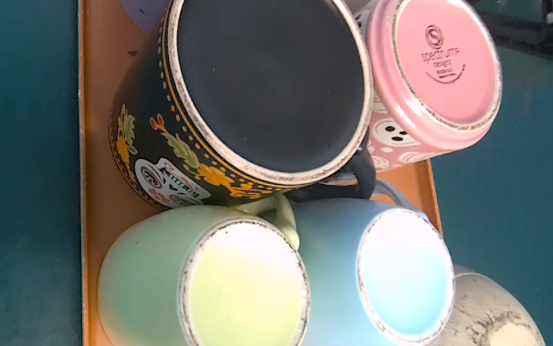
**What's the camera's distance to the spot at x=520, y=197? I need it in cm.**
45

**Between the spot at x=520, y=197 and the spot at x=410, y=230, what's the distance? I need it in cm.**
27

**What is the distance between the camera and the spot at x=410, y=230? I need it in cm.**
23

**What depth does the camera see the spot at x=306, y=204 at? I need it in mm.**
248

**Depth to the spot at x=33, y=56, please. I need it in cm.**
23

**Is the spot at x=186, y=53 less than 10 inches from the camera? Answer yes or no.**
yes

